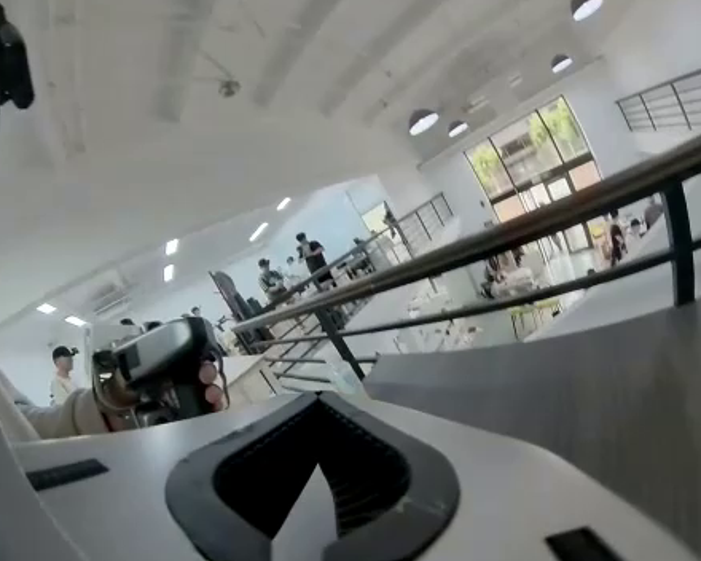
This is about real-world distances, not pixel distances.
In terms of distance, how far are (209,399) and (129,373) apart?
0.07 metres

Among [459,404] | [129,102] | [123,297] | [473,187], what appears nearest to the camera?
[459,404]

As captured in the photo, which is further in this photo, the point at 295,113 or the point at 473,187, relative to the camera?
the point at 473,187

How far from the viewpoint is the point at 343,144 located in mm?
4452

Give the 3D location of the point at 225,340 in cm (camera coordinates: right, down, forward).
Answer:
(-298.8, 146.5, 523.8)

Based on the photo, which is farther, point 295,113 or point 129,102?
point 295,113

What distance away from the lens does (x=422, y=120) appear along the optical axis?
3.32 m

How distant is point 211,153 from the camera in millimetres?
2541

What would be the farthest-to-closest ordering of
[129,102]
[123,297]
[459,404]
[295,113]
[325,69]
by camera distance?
[123,297] → [295,113] → [325,69] → [129,102] → [459,404]

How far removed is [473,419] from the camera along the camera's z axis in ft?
1.42

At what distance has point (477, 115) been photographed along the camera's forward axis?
5349 mm

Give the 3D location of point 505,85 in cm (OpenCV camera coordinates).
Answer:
(393.7, -468.2, 444.8)

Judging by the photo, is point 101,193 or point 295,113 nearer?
point 101,193

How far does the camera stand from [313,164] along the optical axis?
3814mm

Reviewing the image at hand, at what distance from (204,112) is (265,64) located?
40.68 inches

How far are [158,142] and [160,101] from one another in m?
0.49

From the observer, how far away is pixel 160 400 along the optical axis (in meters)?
0.17

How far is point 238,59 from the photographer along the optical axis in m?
2.07

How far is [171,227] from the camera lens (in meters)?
2.12

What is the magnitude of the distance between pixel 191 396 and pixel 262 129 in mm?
3995

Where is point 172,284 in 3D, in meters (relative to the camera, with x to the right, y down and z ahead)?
(-4.750, 0.121, 5.447)

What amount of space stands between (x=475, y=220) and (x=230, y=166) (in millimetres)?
6459

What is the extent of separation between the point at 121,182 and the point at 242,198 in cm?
144.9
